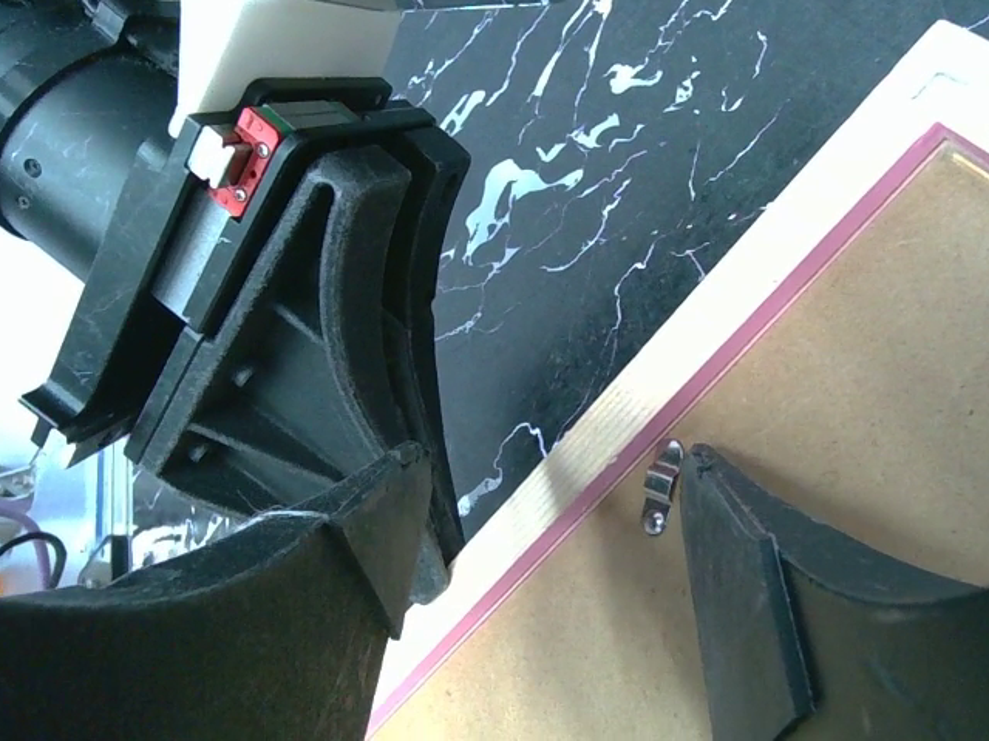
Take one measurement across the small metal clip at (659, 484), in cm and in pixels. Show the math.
True span ≈ 2.2 cm
Opposite edges: (648, 533), (670, 441)
Span in the image = √((670 − 648)² + (533 − 441)²) = 95 px
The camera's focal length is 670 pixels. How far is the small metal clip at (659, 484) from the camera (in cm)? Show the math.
Depth = focal length × true span / span in the image = 670 × 2.2 / 95 = 15.5 cm
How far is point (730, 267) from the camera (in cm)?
15.8
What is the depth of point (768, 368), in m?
0.15
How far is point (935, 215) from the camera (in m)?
0.13
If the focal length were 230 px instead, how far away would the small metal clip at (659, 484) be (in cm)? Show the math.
Depth = focal length × true span / span in the image = 230 × 2.2 / 95 = 5.3 cm
